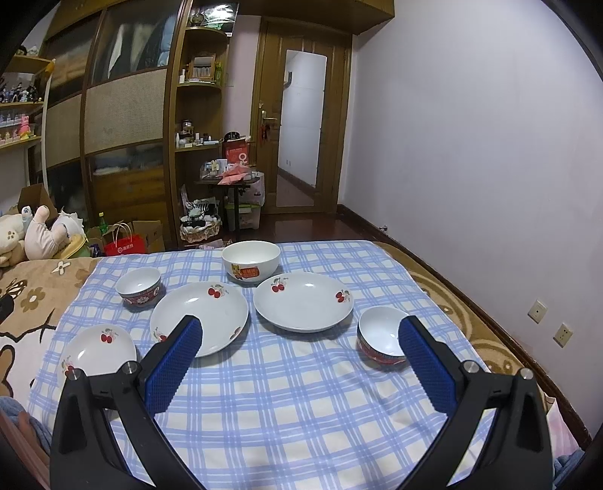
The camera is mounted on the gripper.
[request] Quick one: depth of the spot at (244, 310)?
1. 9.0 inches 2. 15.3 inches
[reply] 2
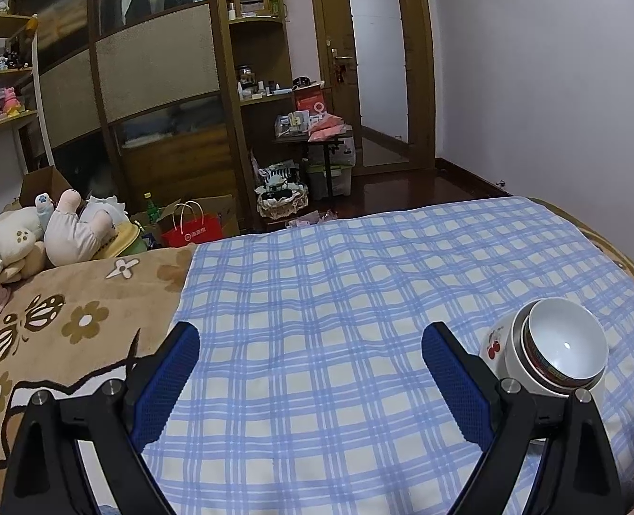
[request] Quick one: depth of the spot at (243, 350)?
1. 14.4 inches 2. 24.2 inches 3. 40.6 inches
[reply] 1
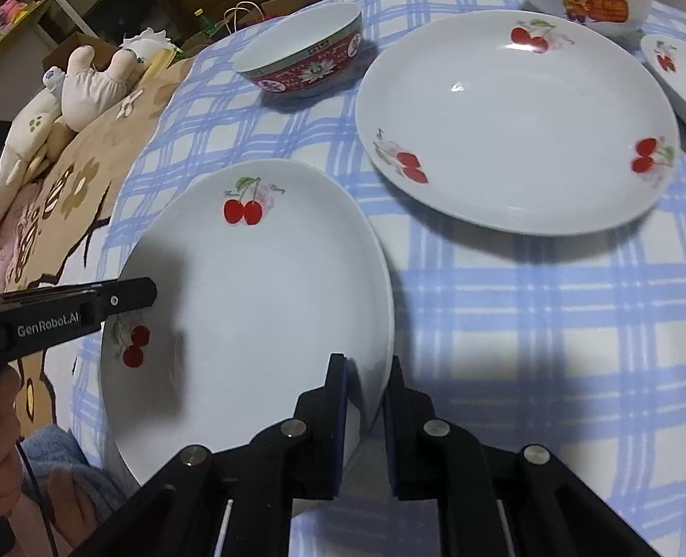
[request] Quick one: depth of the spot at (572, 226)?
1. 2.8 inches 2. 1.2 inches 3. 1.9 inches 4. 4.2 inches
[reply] 4
